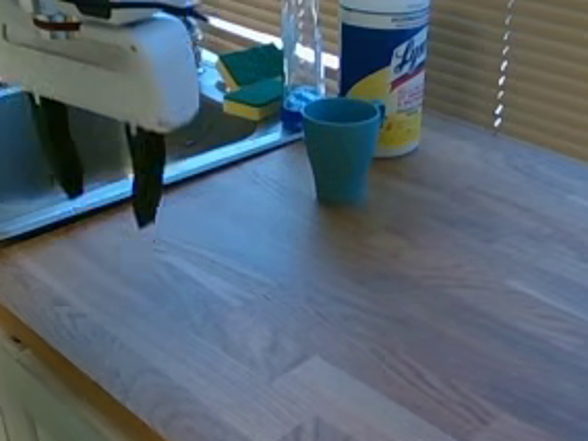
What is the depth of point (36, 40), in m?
0.618
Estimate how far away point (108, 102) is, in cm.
59.7
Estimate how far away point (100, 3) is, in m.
0.533
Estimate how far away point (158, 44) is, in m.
0.548
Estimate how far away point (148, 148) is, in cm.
61.6
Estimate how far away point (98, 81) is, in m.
0.593
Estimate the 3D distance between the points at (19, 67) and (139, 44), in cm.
15.3
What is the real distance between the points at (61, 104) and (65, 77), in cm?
5.2
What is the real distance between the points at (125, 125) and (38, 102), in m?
0.100
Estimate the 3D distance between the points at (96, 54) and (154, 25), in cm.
5.9
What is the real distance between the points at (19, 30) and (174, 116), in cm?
15.7
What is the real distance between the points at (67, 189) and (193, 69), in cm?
18.7
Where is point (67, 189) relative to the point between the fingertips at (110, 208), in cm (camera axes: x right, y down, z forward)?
-3.9, -1.6, 0.7
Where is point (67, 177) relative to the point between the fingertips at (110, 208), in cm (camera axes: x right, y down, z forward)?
-3.7, -2.6, 0.3
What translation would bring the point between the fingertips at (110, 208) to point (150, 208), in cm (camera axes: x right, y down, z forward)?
4.0, 0.3, -3.4
